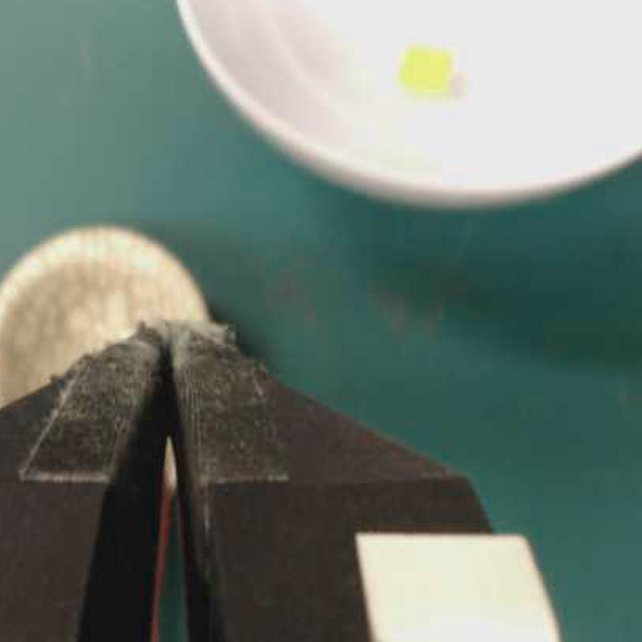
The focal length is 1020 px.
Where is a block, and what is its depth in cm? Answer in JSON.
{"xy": [427, 71], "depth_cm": 32.3}
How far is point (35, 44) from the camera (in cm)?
36.4
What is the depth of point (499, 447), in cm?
29.6
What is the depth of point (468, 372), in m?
0.306
